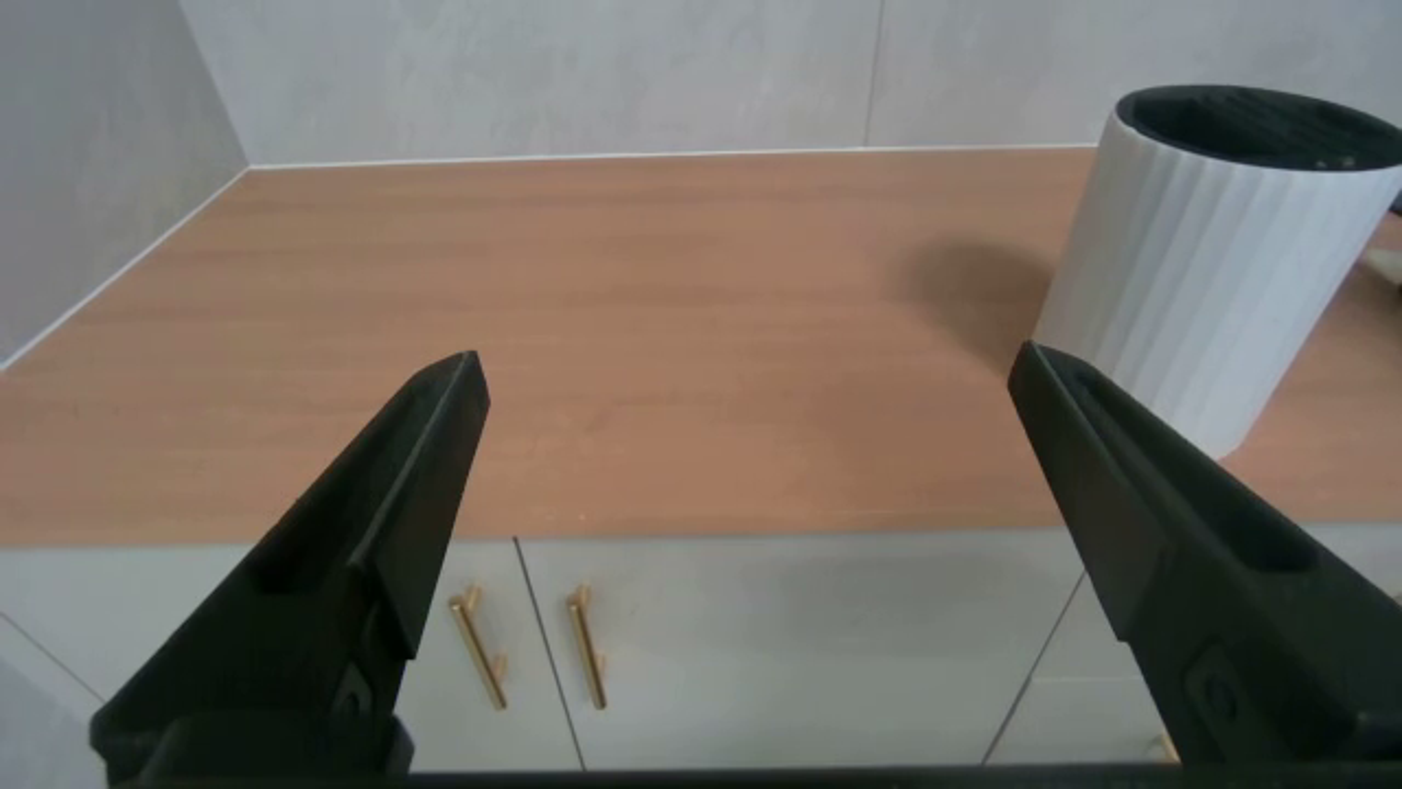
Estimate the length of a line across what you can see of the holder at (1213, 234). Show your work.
Physical span ≈ 14.9 cm
Edge pixels: (1096, 161), (1327, 305)
Span in the image = √((1327 − 1096)² + (305 − 161)²) = 272 px
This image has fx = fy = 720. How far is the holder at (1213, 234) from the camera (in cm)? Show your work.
Distance from the camera = focal length × physical span / span in the image = 720 × 14.9 / 272 = 39.4 cm
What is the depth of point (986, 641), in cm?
57.0
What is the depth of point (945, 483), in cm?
45.4
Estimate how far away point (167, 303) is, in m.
0.655
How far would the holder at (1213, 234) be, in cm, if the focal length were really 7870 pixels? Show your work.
Distance from the camera = focal length × physical span / span in the image = 7870 × 14.9 / 272 = 431.1 cm
